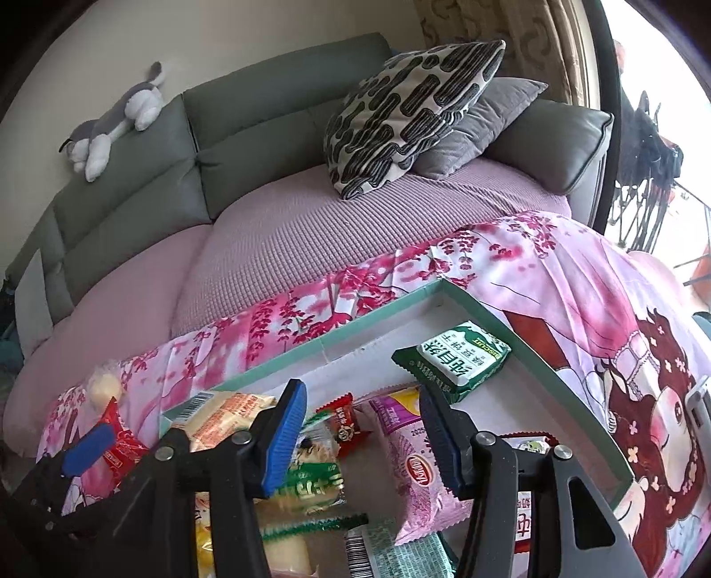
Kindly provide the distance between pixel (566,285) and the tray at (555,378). 14.1cm
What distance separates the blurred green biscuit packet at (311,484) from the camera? 12.7cm
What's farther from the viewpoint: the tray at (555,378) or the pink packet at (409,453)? The tray
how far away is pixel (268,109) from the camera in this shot 66.8cm
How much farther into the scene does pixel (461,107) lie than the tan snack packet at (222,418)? 19.4cm
